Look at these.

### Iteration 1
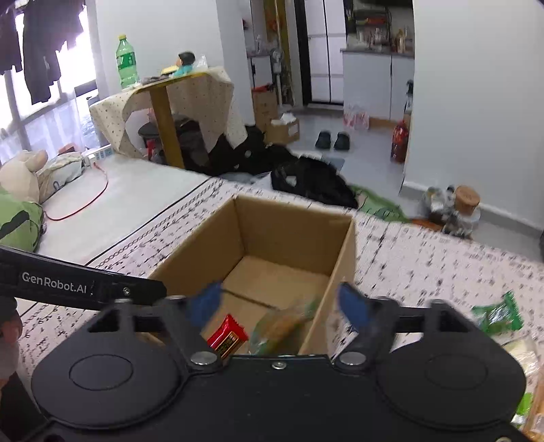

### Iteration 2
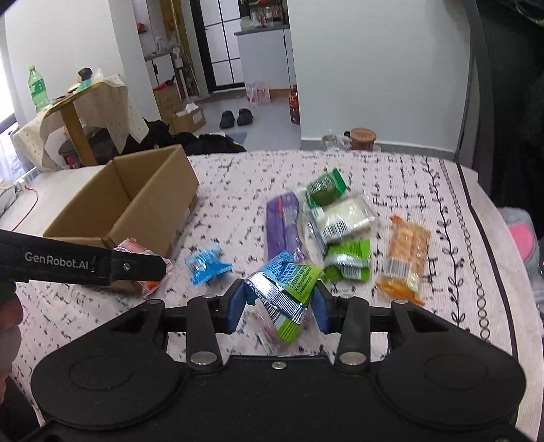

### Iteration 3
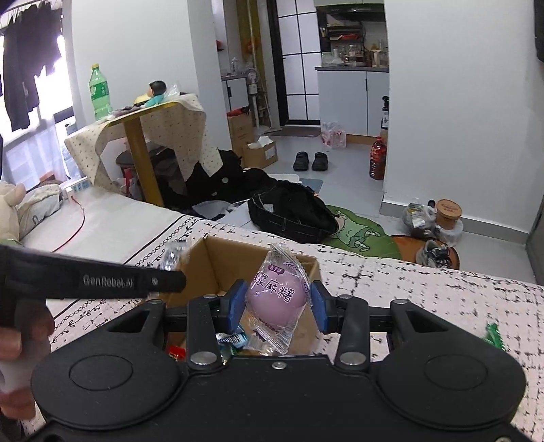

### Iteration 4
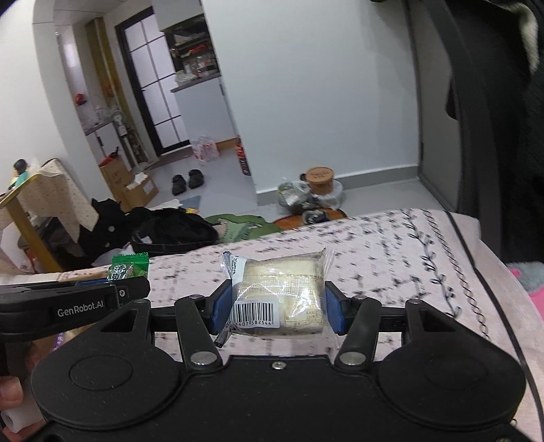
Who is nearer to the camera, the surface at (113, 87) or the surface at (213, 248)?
The surface at (213, 248)
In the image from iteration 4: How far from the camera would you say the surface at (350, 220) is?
~13.8 in
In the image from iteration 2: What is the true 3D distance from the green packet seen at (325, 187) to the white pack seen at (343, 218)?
~2.3 in
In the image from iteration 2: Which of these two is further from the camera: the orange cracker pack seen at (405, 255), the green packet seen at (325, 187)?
The green packet
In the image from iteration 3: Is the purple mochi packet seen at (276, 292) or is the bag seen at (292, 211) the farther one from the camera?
The bag
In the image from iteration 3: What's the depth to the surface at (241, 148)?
~75.2 in
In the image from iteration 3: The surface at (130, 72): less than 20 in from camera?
No
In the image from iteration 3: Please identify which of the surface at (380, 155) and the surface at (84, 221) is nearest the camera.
The surface at (84, 221)
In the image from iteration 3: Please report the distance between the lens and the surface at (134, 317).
~2.9 in
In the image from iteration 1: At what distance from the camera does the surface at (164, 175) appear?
~25.0 in
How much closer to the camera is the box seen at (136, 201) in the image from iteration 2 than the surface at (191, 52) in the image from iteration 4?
74.6 in
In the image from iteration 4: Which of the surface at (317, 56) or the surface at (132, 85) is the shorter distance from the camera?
The surface at (317, 56)
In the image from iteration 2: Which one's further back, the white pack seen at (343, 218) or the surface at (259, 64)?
The surface at (259, 64)
